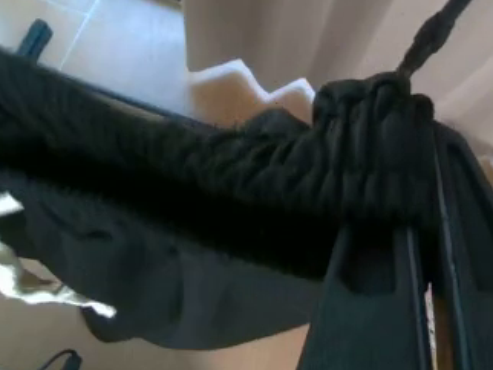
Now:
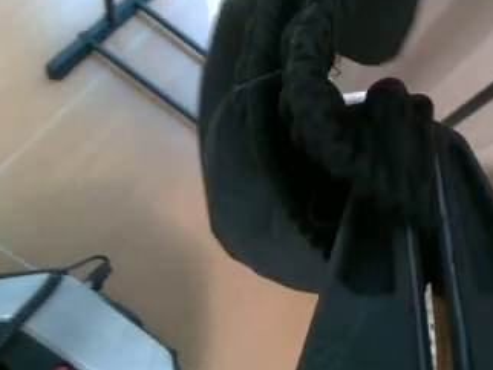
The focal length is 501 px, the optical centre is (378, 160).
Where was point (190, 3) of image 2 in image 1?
[83, 47]
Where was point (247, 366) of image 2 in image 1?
out of view
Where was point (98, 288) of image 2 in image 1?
out of view
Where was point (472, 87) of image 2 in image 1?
[398, 52]
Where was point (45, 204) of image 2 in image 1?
[0, 304]
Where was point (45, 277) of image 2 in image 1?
out of view
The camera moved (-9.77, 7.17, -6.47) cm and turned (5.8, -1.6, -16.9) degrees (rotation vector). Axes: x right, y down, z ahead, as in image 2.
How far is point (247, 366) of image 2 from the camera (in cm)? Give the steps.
In image 1: out of view, so can't triangulate
Depth ≈ 119.2 cm
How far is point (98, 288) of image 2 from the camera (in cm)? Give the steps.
In image 1: out of view, so can't triangulate
Depth ≈ 92.8 cm
